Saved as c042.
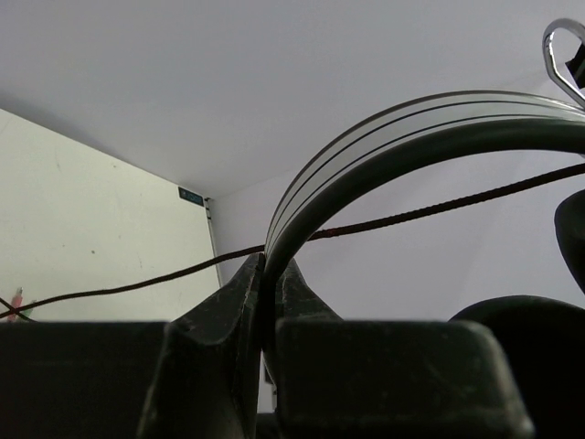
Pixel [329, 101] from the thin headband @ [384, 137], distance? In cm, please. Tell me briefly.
roughly 70.7cm
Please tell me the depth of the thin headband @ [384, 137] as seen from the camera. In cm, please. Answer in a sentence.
The depth is 10.1cm.
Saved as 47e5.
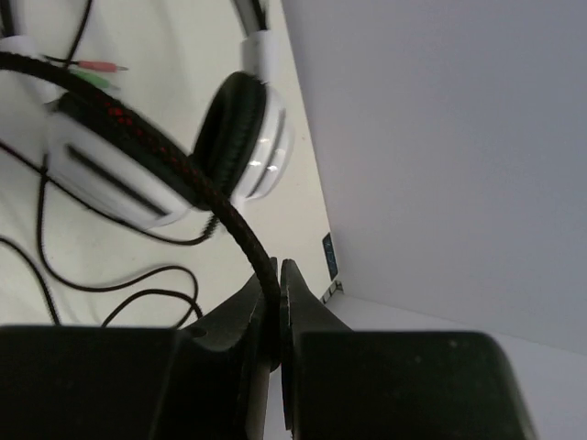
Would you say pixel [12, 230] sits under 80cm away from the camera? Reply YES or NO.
YES.
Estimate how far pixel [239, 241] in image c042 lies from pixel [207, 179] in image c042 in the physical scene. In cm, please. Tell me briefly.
About 20.6cm.
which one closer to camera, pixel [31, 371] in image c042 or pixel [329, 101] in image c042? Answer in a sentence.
The closer one is pixel [31, 371] in image c042.
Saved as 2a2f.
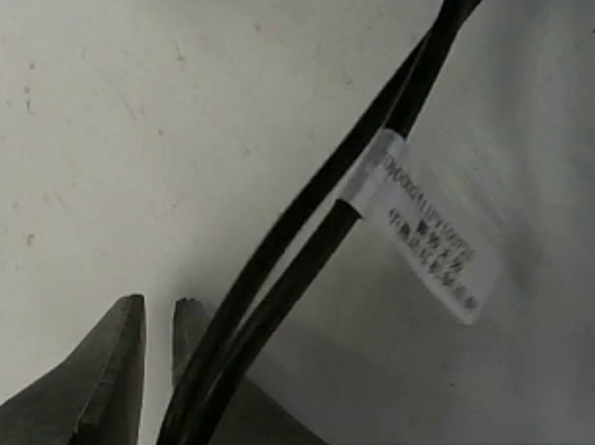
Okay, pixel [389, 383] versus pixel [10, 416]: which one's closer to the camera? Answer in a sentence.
The nearer one is pixel [10, 416].
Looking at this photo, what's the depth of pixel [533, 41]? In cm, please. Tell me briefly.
Approximately 11.7cm.
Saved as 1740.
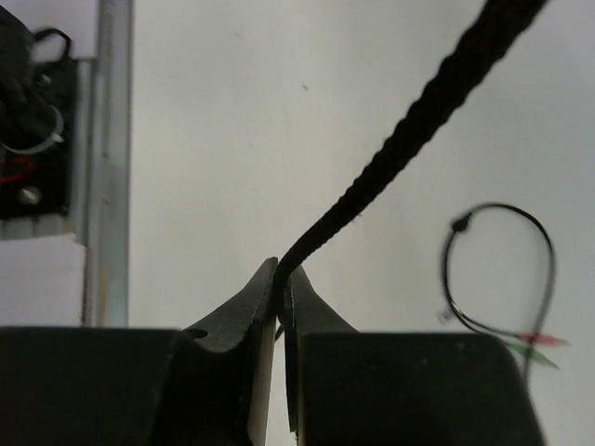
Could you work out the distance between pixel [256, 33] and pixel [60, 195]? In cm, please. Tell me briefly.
30.9cm
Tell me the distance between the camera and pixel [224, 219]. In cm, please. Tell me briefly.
Approximately 38.3cm.
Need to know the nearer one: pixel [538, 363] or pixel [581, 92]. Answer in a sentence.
Pixel [538, 363] is closer to the camera.
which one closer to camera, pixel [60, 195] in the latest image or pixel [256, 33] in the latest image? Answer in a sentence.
The nearer one is pixel [60, 195] in the latest image.
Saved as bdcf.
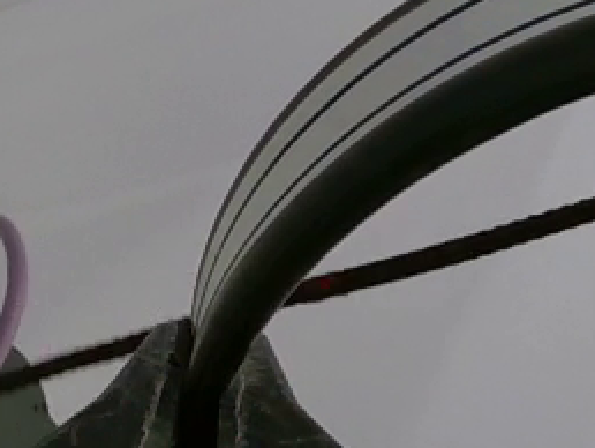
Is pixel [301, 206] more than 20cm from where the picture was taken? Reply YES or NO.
NO.
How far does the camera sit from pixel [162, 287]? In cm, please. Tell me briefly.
Roughly 92.8cm from the viewpoint.
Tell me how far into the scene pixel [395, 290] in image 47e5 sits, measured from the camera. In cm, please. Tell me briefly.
Roughly 74.9cm from the viewpoint.
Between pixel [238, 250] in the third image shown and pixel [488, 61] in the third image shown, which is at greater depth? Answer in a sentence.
It's pixel [238, 250] in the third image shown.
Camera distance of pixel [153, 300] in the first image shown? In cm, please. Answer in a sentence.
The depth is 72.6cm.
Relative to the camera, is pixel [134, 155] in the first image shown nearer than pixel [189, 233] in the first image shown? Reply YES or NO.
YES.
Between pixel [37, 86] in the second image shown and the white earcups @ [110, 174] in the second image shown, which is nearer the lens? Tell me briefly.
Closer: the white earcups @ [110, 174] in the second image shown
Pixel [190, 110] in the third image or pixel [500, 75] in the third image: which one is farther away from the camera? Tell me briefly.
Pixel [190, 110] in the third image, by depth.
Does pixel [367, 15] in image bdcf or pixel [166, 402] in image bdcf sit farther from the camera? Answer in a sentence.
Pixel [367, 15] in image bdcf, it's more distant.
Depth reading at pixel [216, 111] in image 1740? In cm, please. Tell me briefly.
Around 43.0cm.
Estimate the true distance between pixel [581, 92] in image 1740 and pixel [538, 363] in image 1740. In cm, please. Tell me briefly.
Best guess: 34.4cm.
